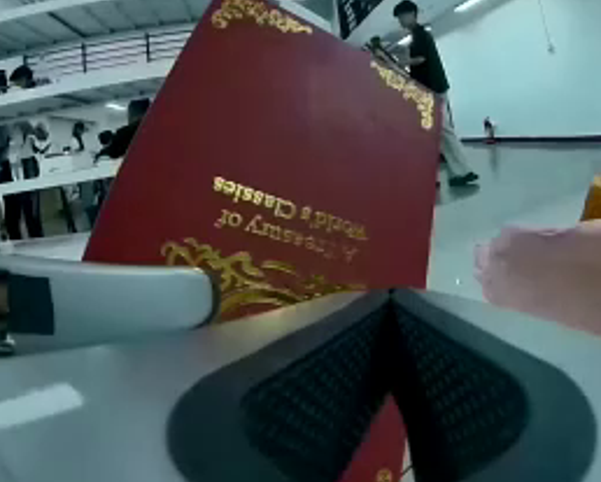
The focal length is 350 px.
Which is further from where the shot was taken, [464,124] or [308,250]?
[464,124]

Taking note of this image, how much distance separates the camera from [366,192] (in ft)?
0.627

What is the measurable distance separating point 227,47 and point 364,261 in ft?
0.437

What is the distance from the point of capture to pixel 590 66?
2.711 m

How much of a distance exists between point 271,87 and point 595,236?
393 millimetres

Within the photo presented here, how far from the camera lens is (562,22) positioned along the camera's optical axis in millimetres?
2817

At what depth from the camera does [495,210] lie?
2.574 meters

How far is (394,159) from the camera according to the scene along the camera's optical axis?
0.196 m

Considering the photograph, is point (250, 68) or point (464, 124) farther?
point (464, 124)

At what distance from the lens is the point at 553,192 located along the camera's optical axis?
8.633ft

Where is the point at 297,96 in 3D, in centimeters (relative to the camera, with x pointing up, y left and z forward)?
(7.4, 0.4, 17.8)

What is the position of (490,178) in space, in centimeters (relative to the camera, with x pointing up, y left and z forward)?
(51.8, -177.6, 299.6)

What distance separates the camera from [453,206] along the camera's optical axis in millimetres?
2524

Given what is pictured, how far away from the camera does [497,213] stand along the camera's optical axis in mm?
2581

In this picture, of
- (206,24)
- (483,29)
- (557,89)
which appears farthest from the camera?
(483,29)

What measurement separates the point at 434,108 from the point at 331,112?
0.076m

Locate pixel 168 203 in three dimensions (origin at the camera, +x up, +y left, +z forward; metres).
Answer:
(0.014, 0.058, 0.161)

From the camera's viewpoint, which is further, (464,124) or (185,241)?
(464,124)

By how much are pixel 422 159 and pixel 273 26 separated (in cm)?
11.9

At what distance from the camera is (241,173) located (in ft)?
0.562

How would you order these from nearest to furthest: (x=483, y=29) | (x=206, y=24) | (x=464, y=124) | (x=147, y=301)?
(x=147, y=301)
(x=206, y=24)
(x=483, y=29)
(x=464, y=124)

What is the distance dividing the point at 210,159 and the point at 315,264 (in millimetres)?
71

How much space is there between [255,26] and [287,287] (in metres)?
0.136
